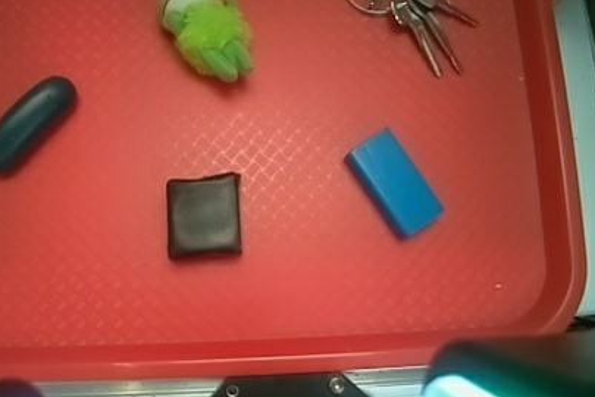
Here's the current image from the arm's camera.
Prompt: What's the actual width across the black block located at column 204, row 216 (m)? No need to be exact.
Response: About 0.04m.

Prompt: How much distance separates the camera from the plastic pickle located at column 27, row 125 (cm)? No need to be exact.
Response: About 28cm.

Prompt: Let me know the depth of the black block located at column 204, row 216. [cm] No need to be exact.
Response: About 28cm.

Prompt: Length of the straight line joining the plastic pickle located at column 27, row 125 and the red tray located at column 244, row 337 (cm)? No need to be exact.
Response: About 18cm.

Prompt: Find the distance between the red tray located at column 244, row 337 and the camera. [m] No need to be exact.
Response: About 0.28m.

